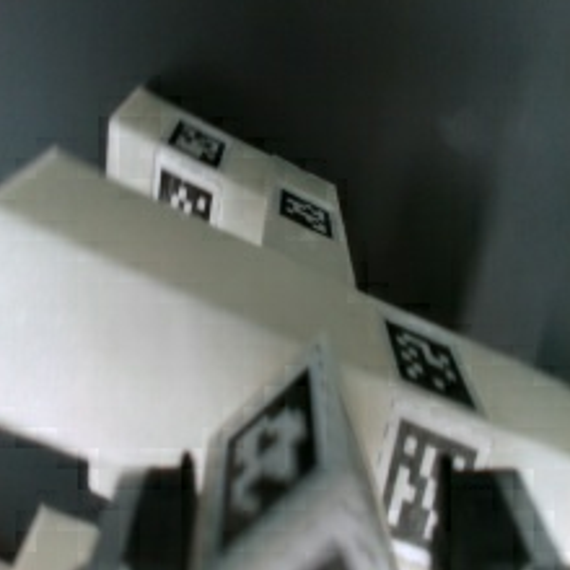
Relative to the camera, is the surface at (x=29, y=496) nearer than the surface at (x=125, y=327)?
Answer:
No
Give me the depth of the surface at (x=213, y=252). In cm, please. Answer in a sentence.
Answer:
From the viewpoint of this photo, the surface at (x=213, y=252) is 10.3cm away.
From where this photo was taken, how far away is the surface at (x=97, y=110), in cm? Answer in a sentence.
Answer:
In this image, the depth of the surface at (x=97, y=110) is roughly 17.9cm.
farther from camera: the surface at (x=84, y=364) or the surface at (x=133, y=42)? Answer in a sentence.
Answer:
Comparing how far the surface at (x=84, y=364) and the surface at (x=133, y=42) are from the camera, the farther is the surface at (x=133, y=42).
Are the camera and the surface at (x=309, y=29) separated by more than 8cm?
Answer:
Yes
